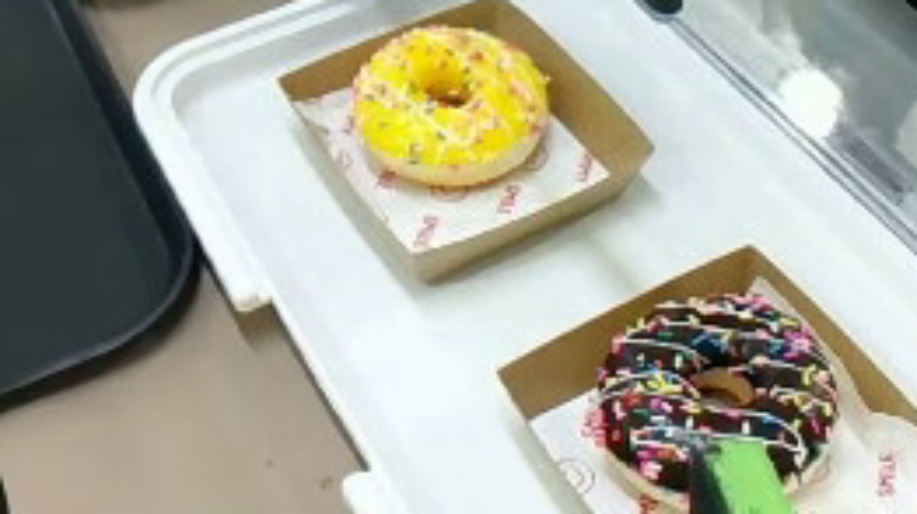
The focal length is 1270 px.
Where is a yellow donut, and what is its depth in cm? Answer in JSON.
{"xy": [453, 106], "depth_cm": 61.4}
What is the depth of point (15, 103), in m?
0.67
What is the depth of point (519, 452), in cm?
49.0
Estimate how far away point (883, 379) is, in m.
0.48
